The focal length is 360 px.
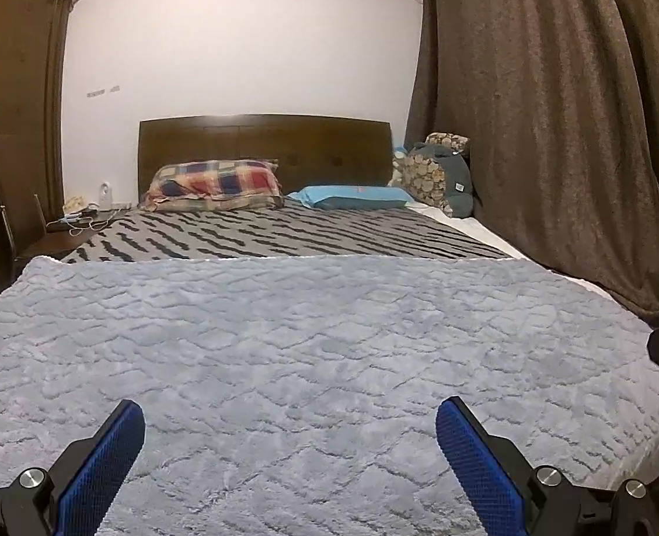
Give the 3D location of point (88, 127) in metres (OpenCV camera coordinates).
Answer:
(-1.384, -0.875, 1.663)

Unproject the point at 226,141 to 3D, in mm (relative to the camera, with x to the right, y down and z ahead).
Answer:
(-550, -712, 1850)

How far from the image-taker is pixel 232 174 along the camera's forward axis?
159.5 centimetres

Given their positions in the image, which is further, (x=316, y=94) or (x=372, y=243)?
(x=316, y=94)

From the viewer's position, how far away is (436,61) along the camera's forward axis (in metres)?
1.89

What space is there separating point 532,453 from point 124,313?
0.61 meters

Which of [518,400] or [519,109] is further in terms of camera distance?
[519,109]

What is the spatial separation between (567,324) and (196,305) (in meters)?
0.70

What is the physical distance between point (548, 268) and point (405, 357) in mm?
940

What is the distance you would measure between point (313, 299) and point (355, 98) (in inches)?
69.65

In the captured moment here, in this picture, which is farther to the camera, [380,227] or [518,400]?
[380,227]

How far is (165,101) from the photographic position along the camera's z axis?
1749 millimetres

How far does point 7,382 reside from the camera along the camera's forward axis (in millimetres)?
301

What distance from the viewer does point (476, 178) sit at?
1.64 metres

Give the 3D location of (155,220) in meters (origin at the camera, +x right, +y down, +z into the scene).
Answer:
(-0.724, -0.213, 1.384)

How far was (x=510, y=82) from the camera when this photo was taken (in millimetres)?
1225

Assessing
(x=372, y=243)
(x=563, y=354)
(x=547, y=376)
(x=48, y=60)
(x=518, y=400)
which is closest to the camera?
(x=518, y=400)

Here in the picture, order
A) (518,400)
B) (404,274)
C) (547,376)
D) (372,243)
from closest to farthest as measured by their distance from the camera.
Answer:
(518,400) → (547,376) → (404,274) → (372,243)

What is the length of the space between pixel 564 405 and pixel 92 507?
474mm

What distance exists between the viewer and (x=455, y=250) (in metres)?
1.12

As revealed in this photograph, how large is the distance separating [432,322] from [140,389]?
442 millimetres

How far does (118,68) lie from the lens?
5.264ft

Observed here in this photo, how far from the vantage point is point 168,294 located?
2.003 ft
